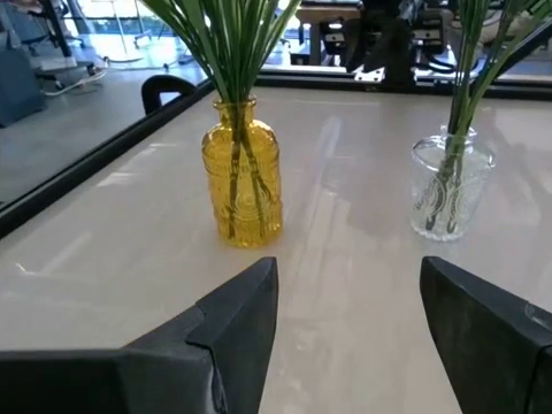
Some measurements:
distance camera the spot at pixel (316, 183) 17.4 inches
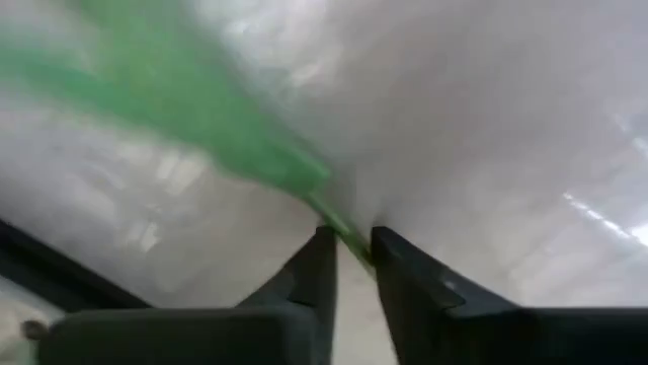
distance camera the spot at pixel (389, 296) 3.5 inches
